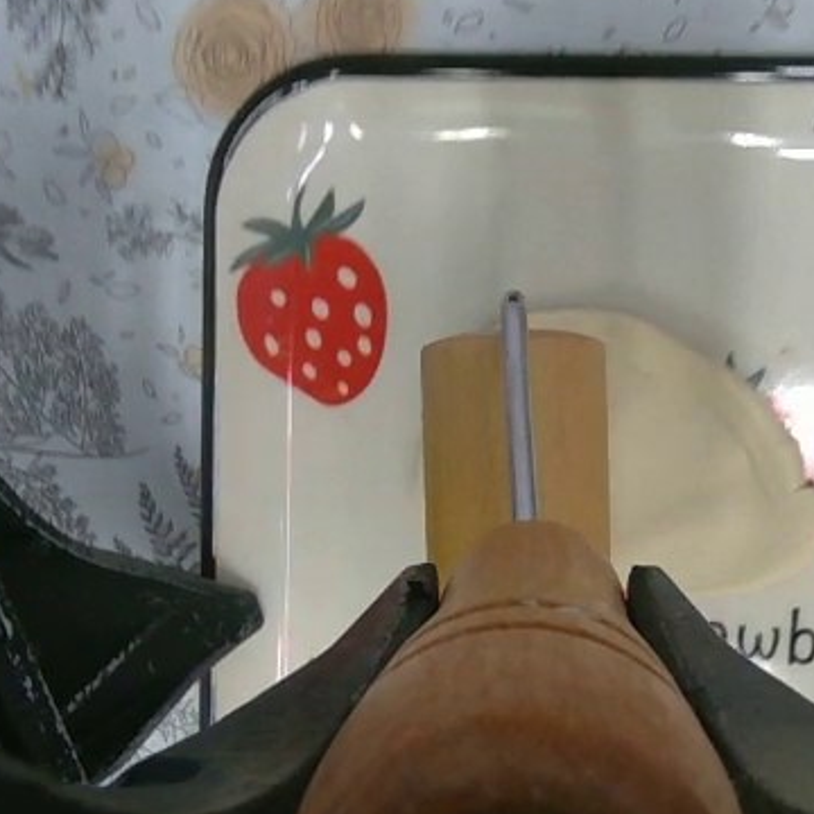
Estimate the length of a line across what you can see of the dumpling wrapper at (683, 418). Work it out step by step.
Real size ≈ 8.2 cm
Edges: (650, 324), (744, 588)
Size in pixels = √((744 - 650)² + (588 - 324)²) = 280 px
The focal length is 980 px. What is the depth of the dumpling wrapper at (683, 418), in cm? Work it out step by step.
Distance from the camera = focal length × real size / size in pixels = 980 × 8.2 / 280 = 28.7 cm
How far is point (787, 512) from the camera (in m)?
0.283
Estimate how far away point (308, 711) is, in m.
0.090
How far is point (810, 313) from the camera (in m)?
0.276
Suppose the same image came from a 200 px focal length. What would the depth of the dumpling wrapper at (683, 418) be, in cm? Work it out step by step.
Distance from the camera = focal length × real size / size in pixels = 200 × 8.2 / 280 = 5.9 cm
